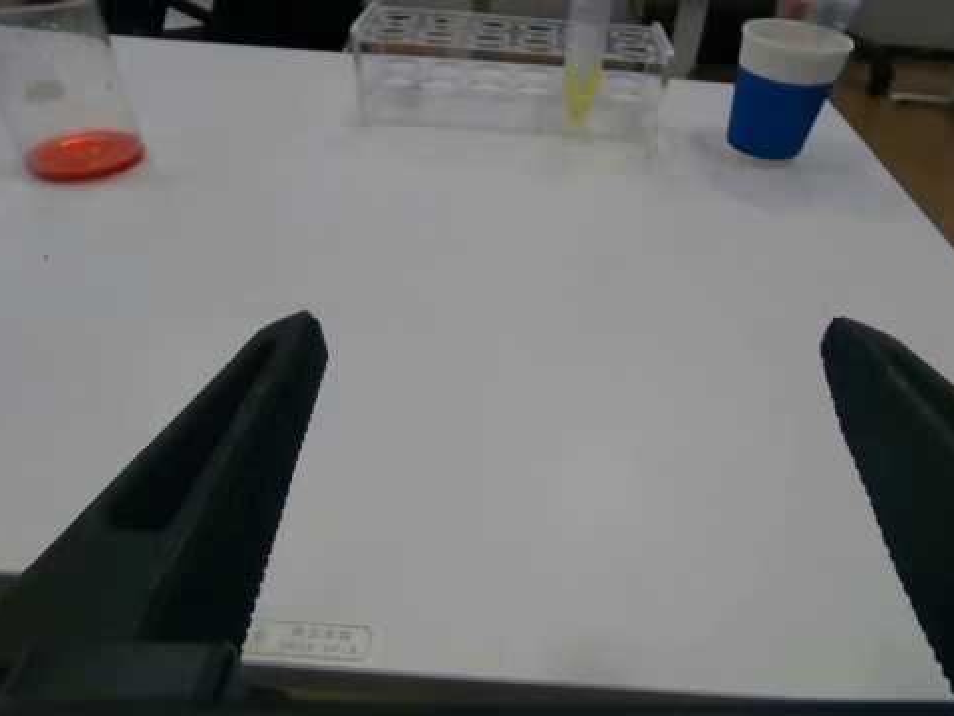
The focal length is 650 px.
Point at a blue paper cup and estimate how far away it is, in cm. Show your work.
Pixel: (794, 52)
Edges: (735, 83), (828, 97)
Apparent size = √((828 - 735)² + (97 - 83)²) = 94 px
Physical size ≈ 6.6 cm
Distance from the camera = focal length × physical size / apparent size = 650 × 6.6 / 94 = 45.6 cm
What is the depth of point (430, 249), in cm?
39.2
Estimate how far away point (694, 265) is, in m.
0.399
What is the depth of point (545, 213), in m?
0.432
